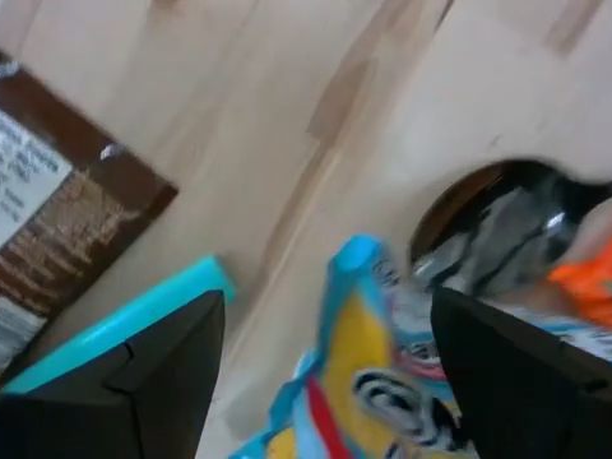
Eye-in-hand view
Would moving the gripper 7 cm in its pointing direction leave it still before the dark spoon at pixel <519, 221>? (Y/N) N
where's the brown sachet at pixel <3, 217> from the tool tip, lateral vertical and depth Roughly 11.2 cm to the left, 1.1 cm up and 4.0 cm forward.
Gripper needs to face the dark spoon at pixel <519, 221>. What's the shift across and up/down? Approximately 6.2 cm to the right and 1.4 cm up.
